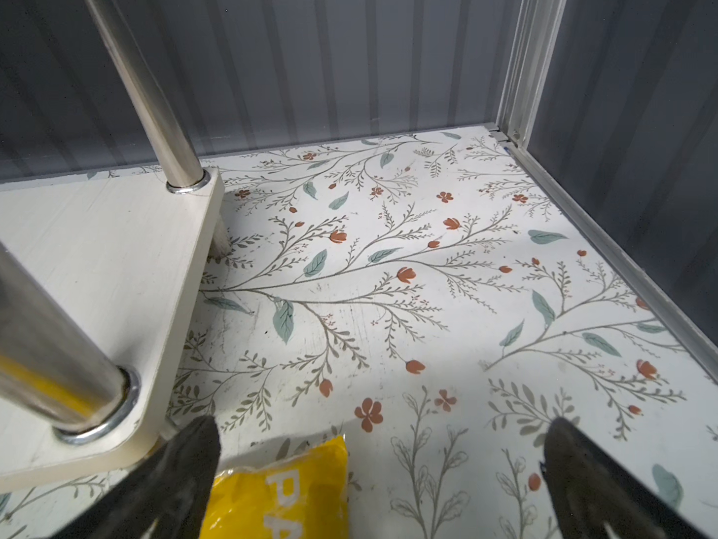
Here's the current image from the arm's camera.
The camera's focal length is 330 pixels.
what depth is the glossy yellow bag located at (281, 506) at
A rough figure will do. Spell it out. fourteen centimetres
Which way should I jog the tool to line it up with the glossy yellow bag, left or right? left
